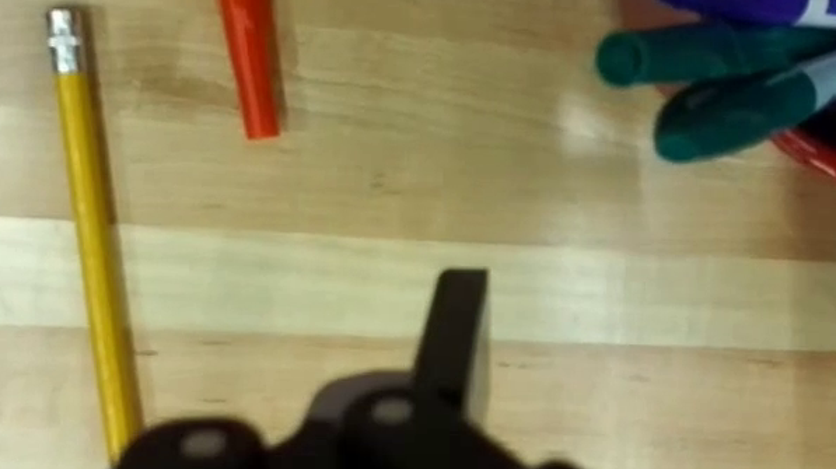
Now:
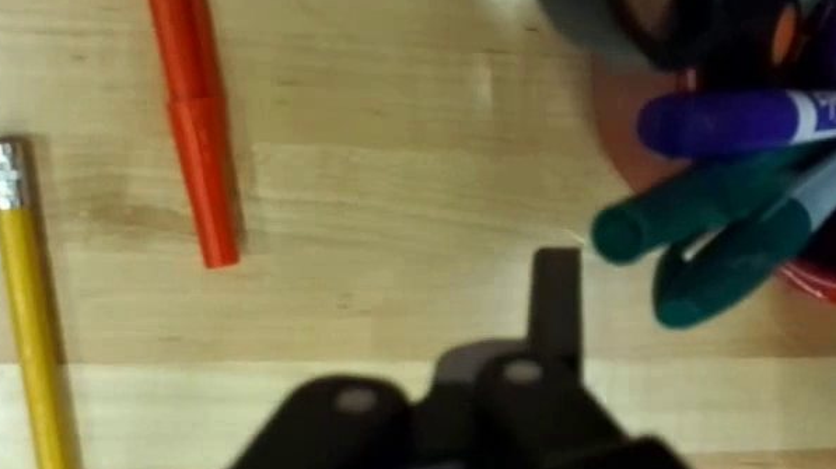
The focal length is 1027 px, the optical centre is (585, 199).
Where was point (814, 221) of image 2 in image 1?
[820, 98]
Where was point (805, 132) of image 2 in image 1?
[816, 11]
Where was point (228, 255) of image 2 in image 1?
[269, 129]
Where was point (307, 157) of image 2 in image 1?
[346, 40]
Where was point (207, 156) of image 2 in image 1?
[252, 32]
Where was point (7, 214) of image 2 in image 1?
[66, 78]
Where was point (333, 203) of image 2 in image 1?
[369, 86]
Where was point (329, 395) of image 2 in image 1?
on the gripper
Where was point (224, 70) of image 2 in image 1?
out of view
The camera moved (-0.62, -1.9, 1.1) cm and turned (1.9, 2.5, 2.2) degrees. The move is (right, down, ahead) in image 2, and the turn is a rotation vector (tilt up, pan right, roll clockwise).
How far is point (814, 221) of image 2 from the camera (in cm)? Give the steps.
In image 1: (820, 98)
Lens distortion: small
Corrected for the turn = (820, 98) rotated by (-1.9, -2.5, -2.2) degrees = (769, 125)
Disparity in y = 125 - 221 = -96 px
Pixels from centre = 125 - 199 = -74 px
Depth = (focal length * move down - pixels from centre * move ahead) / disparity = (1027 * (-1.9) - (-74) * 1.1) / (-96) = (-1951.3 - (-81.4)) / (-96) = -1869.9 / (-96) = 19.5 cm
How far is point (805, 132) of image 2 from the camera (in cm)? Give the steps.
In image 1: (816, 11)
Lens distortion: small
Corrected for the turn = (816, 11) rotated by (-1.9, -2.5, -2.2) degrees = (762, 40)
Disparity in y = 40 - 132 = -92 px
Pixels from centre = 40 - 199 = -159 px
Depth = (focal length * move down - pixels from centre * move ahead) / disparity = (1027 * (-1.9) - (-159) * 1.1) / (-92) = (-1951.3 - (-174.9)) / (-92) = -1776.4 / (-92) = 19.3 cm
